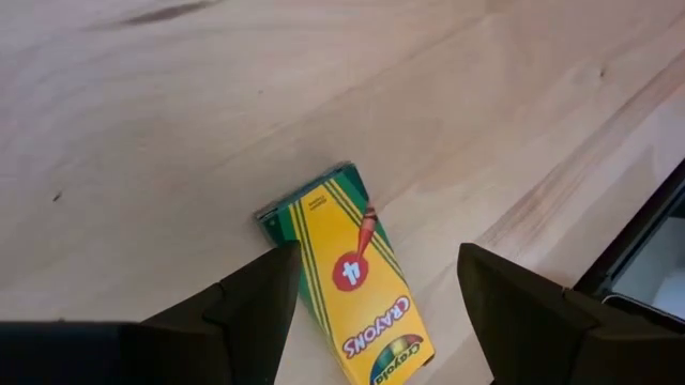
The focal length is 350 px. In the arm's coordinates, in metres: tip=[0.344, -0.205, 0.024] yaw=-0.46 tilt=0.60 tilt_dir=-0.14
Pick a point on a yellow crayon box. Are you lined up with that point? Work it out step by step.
Yellow crayon box: pixel (347, 273)
Going straight down, the gripper lands at: (342, 240)
Gap right in the image ~ 0.002 m
Gap up in the image ~ -0.013 m
Image right, in the arm's axes = (cos(yaw), sin(yaw)) = (cos(-0.46), sin(-0.46)) = (0.896, -0.444)
Image up, in the arm's axes = (-sin(yaw), cos(yaw)) = (0.444, 0.896)
Move = gap right * image right + gap up * image up = 0.002 * (0.896, -0.444) + (-0.013) * (0.444, 0.896) = (-0.004, -0.013) m
Goal = tip + move = (0.344, -0.205) + (-0.004, -0.013) = (0.340, -0.218) m
Distance to move = sqrt((-0.004)**2 + (-0.013)**2) = 0.014 m
Lined up (within 0.02 m)? 0.014 < 0.02, so yes
